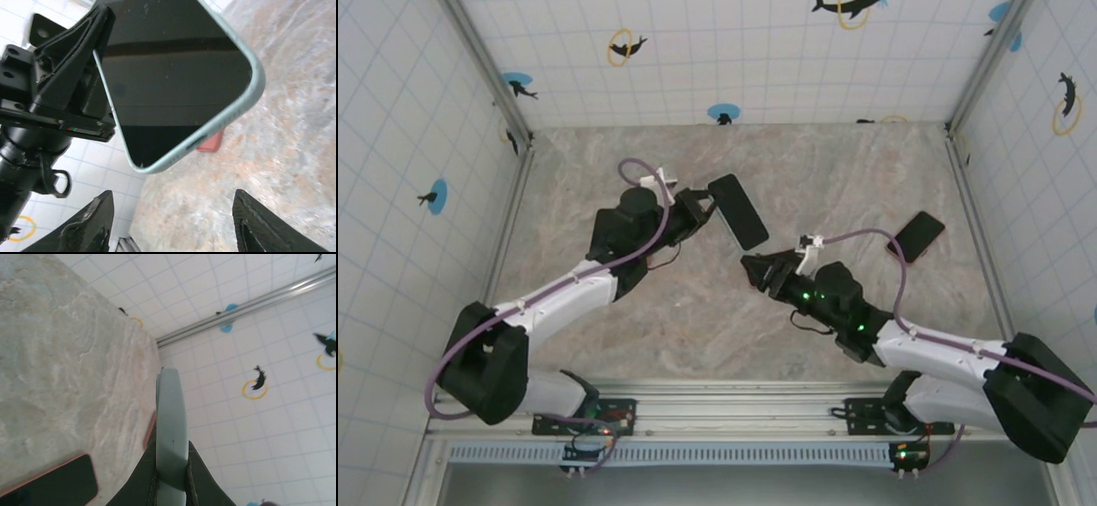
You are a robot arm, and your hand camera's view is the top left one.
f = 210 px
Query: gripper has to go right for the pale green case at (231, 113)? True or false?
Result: True.
